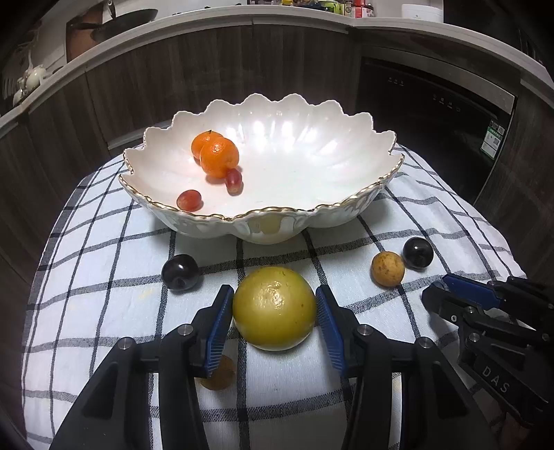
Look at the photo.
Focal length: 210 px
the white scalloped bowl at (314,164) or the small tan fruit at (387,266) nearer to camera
The small tan fruit
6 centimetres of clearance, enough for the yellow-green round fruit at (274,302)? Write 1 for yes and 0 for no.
1
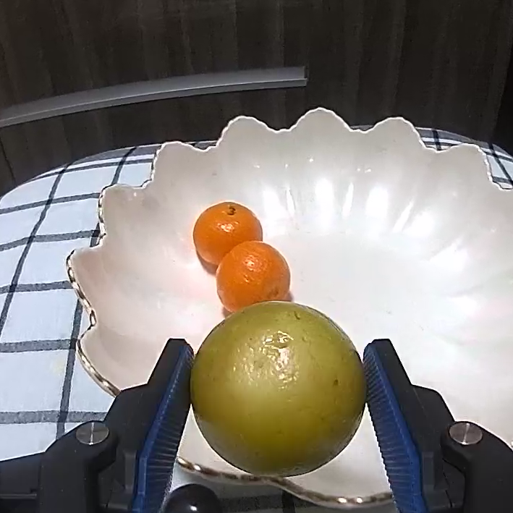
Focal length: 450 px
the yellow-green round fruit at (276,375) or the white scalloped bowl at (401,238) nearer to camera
The yellow-green round fruit
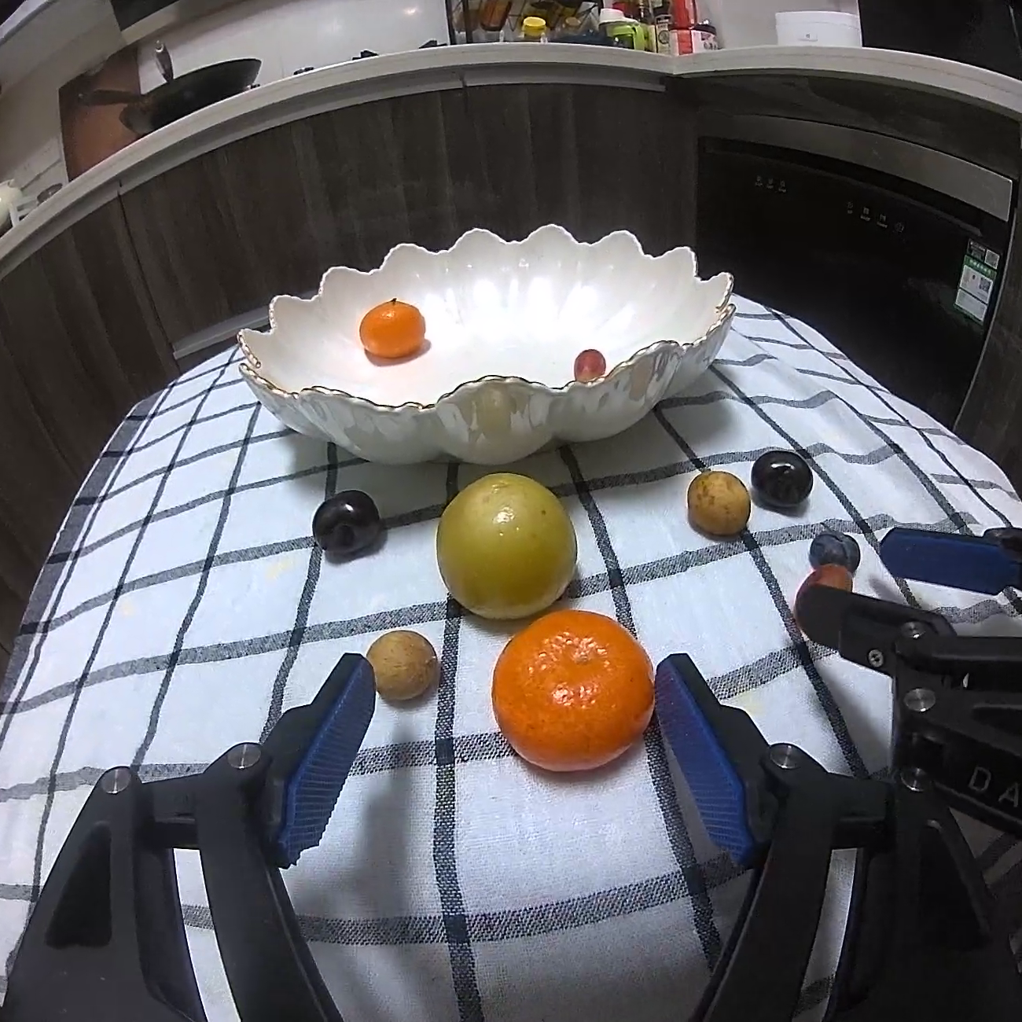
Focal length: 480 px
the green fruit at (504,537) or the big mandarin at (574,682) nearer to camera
The big mandarin
